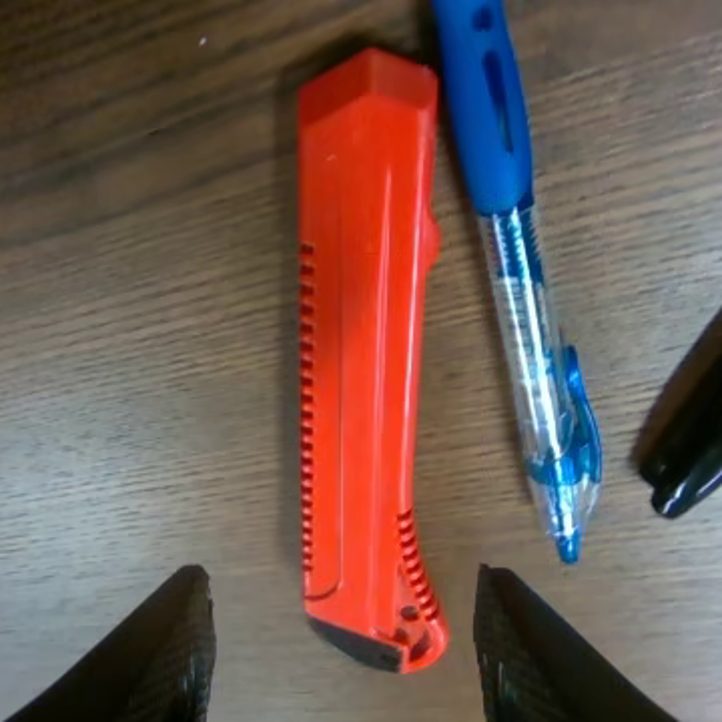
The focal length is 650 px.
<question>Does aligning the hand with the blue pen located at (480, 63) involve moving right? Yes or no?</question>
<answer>yes</answer>
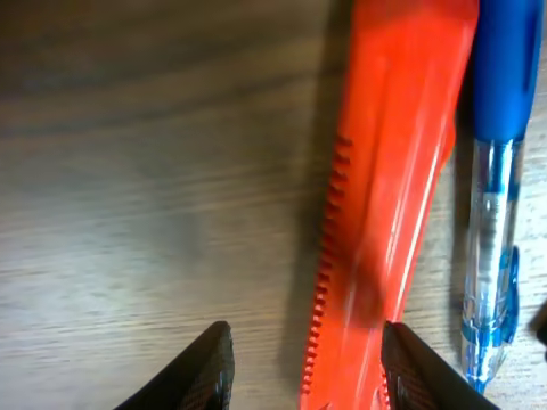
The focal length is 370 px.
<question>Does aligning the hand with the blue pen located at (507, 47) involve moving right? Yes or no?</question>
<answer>yes</answer>
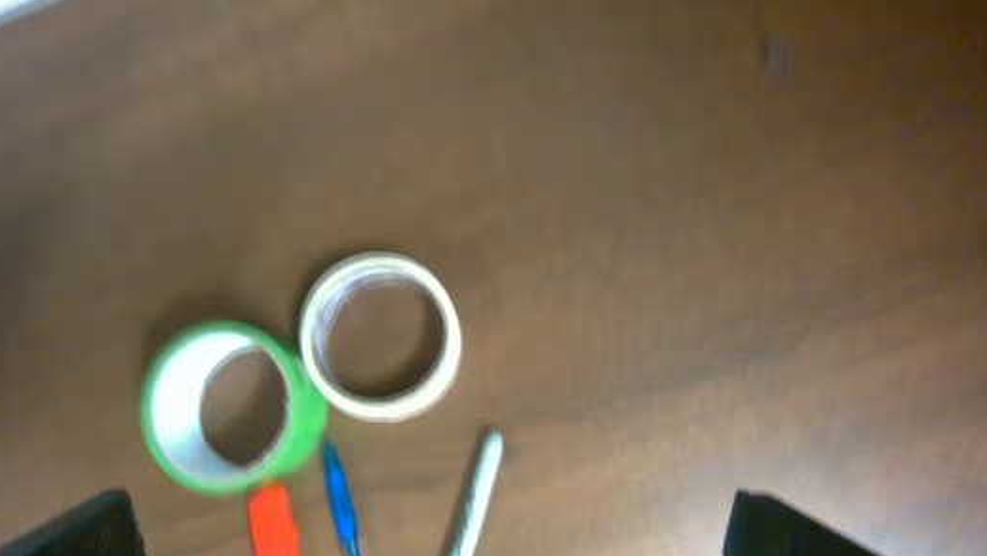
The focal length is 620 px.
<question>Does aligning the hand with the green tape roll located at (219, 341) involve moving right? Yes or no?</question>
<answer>no</answer>
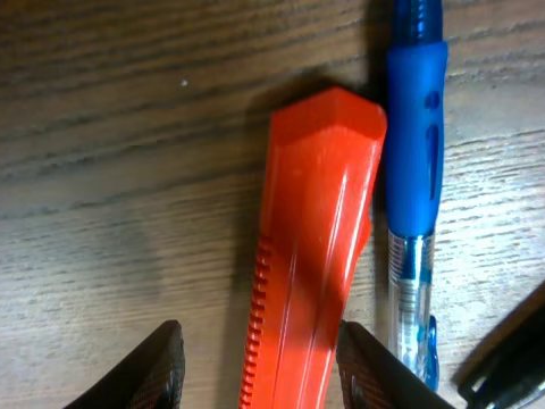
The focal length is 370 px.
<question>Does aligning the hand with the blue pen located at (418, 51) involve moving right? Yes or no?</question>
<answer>yes</answer>
